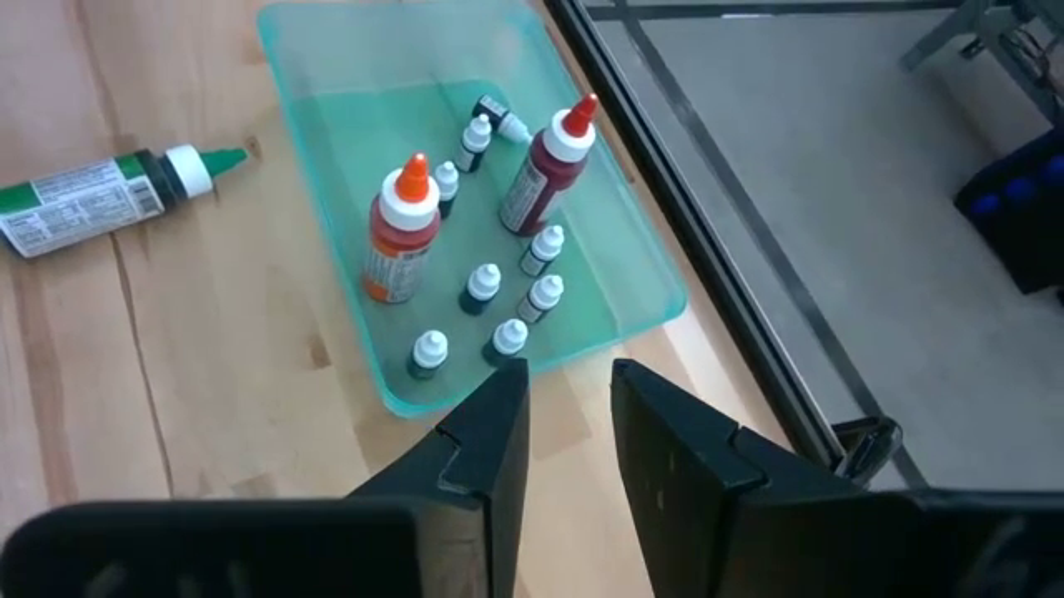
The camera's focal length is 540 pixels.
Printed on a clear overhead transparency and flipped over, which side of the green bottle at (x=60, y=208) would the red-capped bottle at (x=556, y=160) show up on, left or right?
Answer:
left
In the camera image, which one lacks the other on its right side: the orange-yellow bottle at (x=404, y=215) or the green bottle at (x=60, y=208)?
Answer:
the orange-yellow bottle
